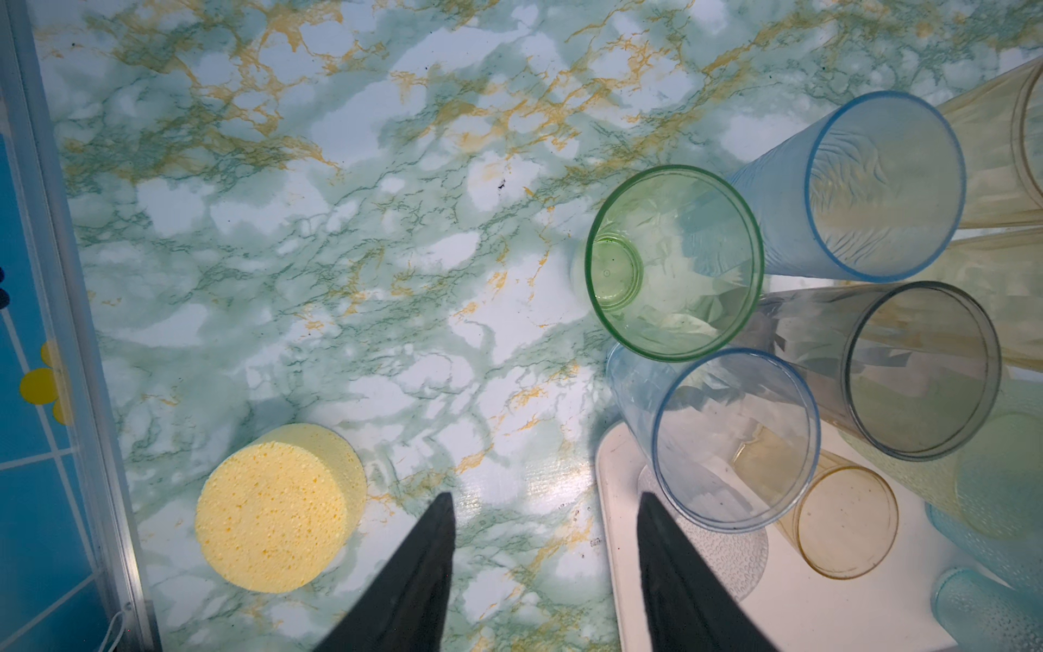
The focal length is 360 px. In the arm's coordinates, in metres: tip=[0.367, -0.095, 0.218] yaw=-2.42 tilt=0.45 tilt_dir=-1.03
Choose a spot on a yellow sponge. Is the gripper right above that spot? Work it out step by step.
Yellow sponge: at (284, 496)
Where the gripper would land: (518, 364)
Gap right in the picture ≈ -0.168 m
Gap up in the picture ≈ -0.080 m
Picture right, in the arm's axes = (cos(yaw), sin(yaw)) = (cos(-2.42), sin(-2.42)) = (-0.751, -0.661)
Picture up, in the arm's axes = (-sin(yaw), cos(yaw)) = (0.661, -0.751)
Move = gap right * picture right + gap up * picture up = -0.168 * (-0.751, -0.661) + (-0.080) * (0.661, -0.751) = (0.073, 0.171) m
New position = tip + move = (0.367, -0.095) + (0.073, 0.171) = (0.440, 0.076) m
Length of the move = sqrt(0.073^2 + 0.171^2) = 0.186 m
Lined up (within 0.02 m)? 0.186 >= 0.02, so no
